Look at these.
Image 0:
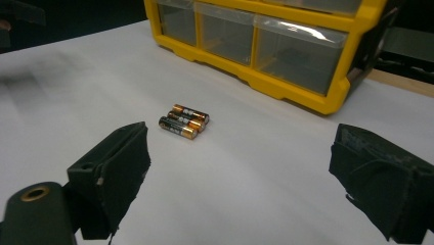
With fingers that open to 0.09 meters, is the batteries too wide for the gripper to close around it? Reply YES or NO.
NO.
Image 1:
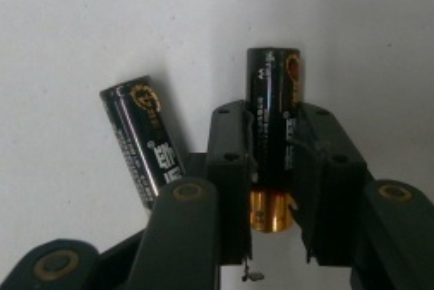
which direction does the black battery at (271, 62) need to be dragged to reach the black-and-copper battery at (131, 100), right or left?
left
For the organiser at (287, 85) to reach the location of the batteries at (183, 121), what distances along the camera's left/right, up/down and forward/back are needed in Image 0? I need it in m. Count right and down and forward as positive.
-0.138, 0.051, -0.039
